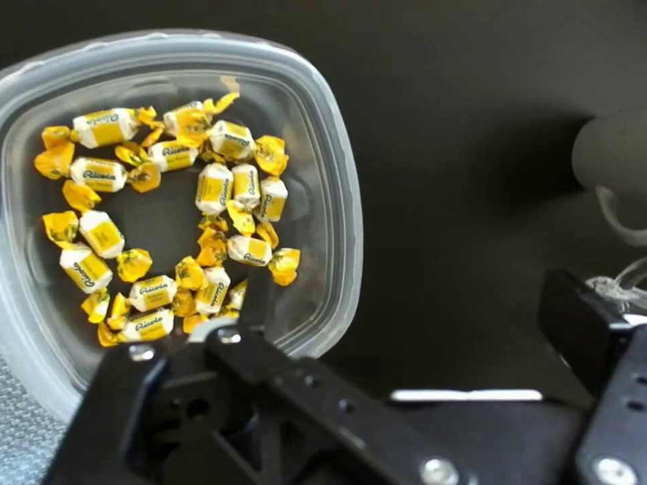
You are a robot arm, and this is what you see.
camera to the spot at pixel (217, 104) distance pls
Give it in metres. The spot at pixel (217, 104) lies at roughly 0.245m from the camera.
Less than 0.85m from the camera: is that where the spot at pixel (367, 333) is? Yes.
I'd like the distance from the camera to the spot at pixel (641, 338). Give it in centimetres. The spot at pixel (641, 338) has a depth from the camera of 11.7cm.
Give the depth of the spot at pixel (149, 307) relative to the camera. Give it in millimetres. From the lens, the spot at pixel (149, 307) is about 250mm away.
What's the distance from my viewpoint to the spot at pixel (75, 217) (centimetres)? The spot at pixel (75, 217) sits 22.9cm from the camera.
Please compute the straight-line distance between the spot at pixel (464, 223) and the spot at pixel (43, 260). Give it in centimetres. The spot at pixel (464, 223) and the spot at pixel (43, 260) sit about 27.4cm from each other.
